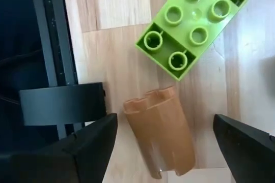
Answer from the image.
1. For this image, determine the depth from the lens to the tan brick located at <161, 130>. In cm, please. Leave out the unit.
8.9
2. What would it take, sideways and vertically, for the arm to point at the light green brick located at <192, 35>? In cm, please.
right: 0.9, then up: 5.4
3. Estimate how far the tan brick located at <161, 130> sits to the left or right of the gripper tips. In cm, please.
left: 0.5
